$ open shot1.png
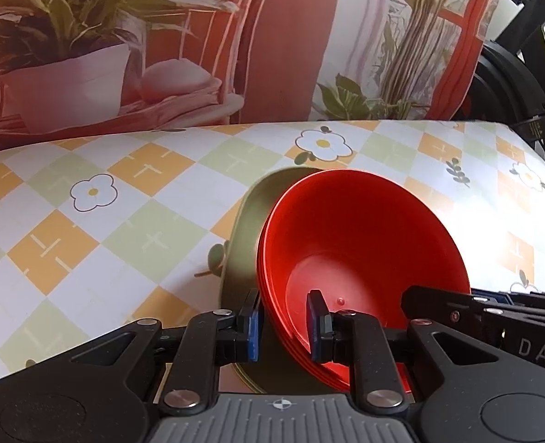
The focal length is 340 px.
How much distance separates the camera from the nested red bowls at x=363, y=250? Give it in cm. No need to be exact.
Approximately 20 cm.
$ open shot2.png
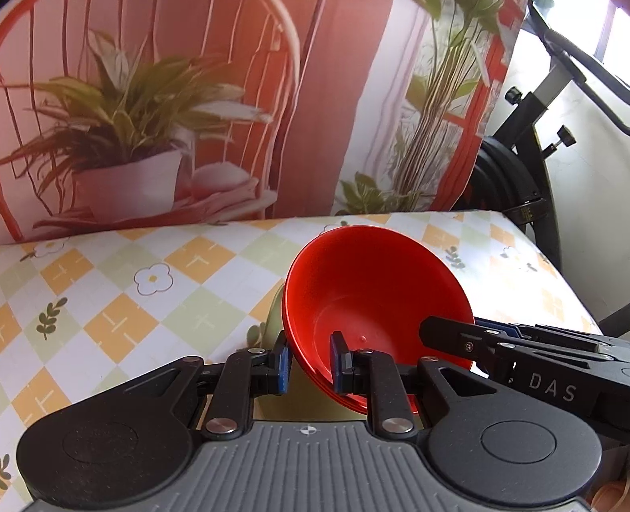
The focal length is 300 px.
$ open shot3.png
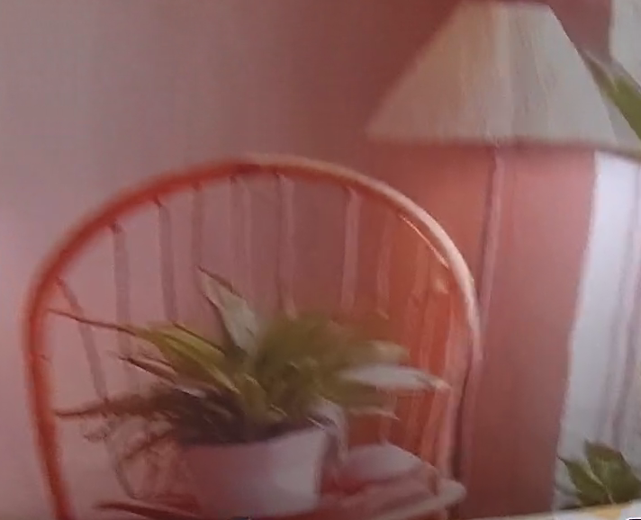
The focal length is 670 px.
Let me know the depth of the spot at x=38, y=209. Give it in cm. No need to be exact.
The camera is 51 cm from the spot at x=38, y=209.
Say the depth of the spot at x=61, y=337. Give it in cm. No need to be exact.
The camera is 55 cm from the spot at x=61, y=337.
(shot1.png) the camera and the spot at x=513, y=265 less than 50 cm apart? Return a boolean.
true
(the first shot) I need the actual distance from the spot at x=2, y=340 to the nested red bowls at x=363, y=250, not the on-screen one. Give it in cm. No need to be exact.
Around 24 cm, point to point.
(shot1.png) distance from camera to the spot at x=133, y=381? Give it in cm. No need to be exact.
Looks like 7 cm.
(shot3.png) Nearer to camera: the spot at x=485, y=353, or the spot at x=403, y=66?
The spot at x=403, y=66 is closer to the camera.
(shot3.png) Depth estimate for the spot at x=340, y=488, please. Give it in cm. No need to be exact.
About 66 cm from the camera.
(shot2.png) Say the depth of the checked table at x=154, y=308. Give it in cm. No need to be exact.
Roughly 25 cm from the viewpoint.
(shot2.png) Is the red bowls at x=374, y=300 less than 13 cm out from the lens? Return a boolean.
false
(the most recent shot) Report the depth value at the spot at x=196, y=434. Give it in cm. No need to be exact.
Somewhere near 61 cm.
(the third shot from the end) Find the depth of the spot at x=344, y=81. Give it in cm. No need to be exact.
Approximately 50 cm.
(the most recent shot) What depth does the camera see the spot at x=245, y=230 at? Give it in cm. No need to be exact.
55 cm, roughly.
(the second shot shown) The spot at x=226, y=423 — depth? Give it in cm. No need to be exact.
It's roughly 6 cm from the lens.
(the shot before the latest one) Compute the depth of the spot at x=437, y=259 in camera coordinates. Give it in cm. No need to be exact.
It's about 19 cm away.
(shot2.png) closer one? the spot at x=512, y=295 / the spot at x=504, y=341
The spot at x=504, y=341, it seems.
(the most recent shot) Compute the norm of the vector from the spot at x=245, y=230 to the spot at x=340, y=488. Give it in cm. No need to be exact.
About 29 cm, straight-line.
